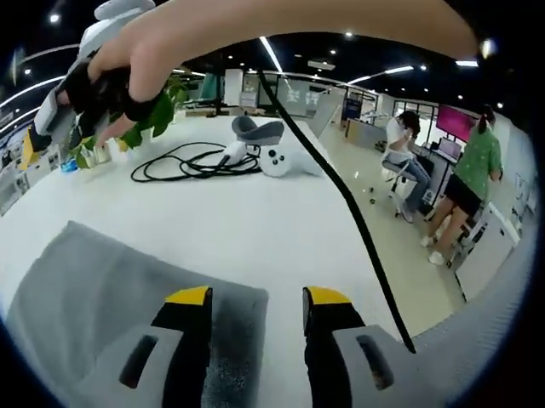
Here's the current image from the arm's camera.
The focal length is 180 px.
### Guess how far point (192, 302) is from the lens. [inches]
3.3 in

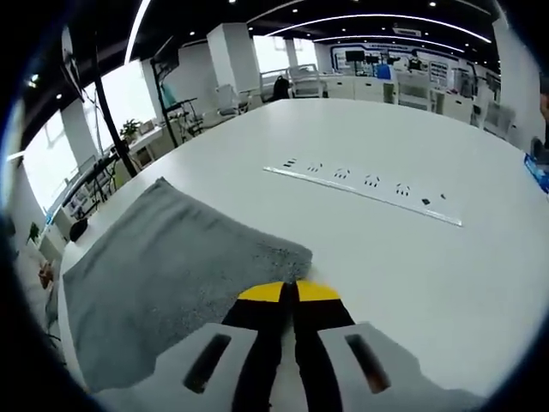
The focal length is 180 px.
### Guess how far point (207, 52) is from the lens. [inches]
135.3 in

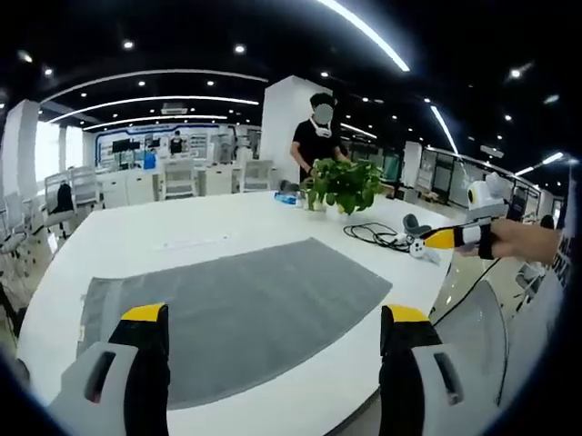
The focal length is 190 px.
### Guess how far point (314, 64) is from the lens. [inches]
106.3 in

